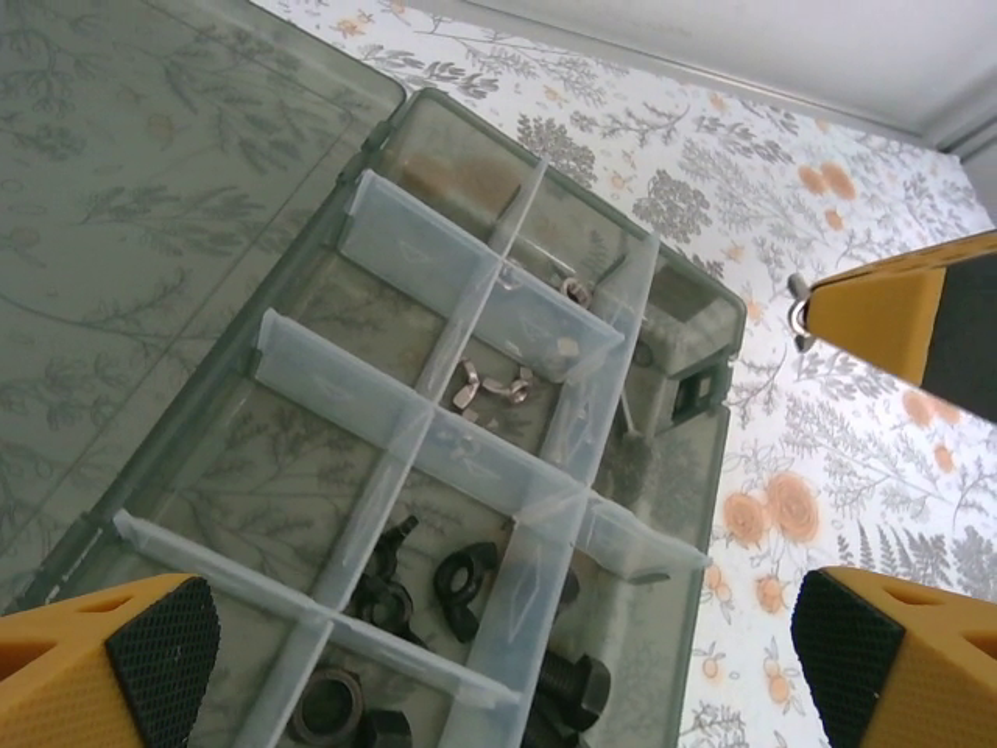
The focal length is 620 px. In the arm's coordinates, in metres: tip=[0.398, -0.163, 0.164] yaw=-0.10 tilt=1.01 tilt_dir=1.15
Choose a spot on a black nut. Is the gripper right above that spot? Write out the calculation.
Black nut: pixel (577, 686)
Going straight down, the gripper lands at: (346, 651)
Gap right in the picture ≈ 0.094 m
Gap up in the picture ≈ -0.009 m
Picture right, in the arm's axes = (cos(yaw), sin(yaw)) = (cos(-0.10), sin(-0.10)) = (0.995, -0.100)
Picture up, in the arm's axes = (-sin(yaw), cos(yaw)) = (0.100, 0.995)
Move = gap right · picture right + gap up · picture up = 0.094 · (0.995, -0.100) + (-0.009) · (0.100, 0.995) = (0.093, -0.018) m
Target = tip + move = (0.398, -0.163) + (0.093, -0.018) = (0.491, -0.181) m
Distance to move = √(0.093² + (-0.018)²) = 0.095 m
Lined up (within 0.02 m)? 0.095 ≥ 0.02, so no
